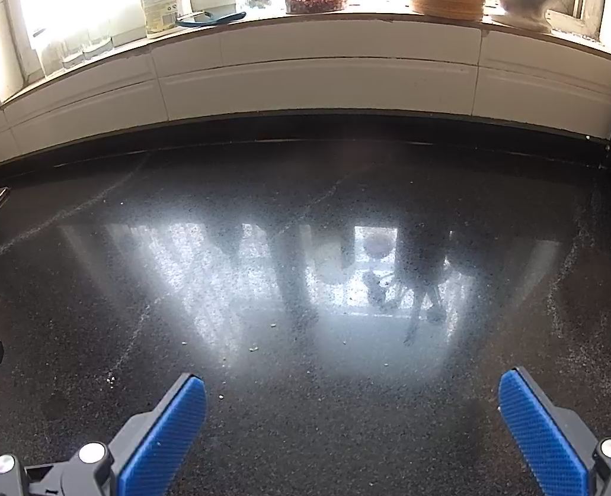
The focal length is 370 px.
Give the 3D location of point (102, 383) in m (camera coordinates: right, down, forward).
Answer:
(-0.173, 0.107, 0.254)

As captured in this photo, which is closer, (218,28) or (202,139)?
(218,28)

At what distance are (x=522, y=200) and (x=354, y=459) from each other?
1.070 ft

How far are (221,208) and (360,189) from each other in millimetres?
154

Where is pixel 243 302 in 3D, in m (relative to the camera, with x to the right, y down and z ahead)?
(-0.052, 0.045, 0.299)

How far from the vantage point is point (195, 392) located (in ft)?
0.336

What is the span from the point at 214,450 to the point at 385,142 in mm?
412

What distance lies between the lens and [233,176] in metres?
0.445

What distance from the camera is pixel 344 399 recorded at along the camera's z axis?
22.8 cm

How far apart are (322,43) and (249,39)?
95 mm

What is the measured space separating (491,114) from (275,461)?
1.524 feet

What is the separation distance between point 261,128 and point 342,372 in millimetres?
368

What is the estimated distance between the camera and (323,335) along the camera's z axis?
26.7 centimetres

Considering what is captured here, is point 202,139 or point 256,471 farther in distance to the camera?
point 202,139

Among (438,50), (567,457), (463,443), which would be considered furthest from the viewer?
(438,50)

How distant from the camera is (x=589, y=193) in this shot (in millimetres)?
356

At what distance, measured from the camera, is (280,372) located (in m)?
0.249

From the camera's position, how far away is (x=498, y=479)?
16.8cm

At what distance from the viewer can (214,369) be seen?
0.842ft

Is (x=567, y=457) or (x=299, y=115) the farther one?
(x=299, y=115)

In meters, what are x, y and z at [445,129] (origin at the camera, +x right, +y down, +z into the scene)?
(0.179, -0.160, 0.437)

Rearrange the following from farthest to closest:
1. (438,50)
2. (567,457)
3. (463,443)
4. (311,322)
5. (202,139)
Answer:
(202,139)
(438,50)
(311,322)
(463,443)
(567,457)

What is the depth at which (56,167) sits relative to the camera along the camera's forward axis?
603mm
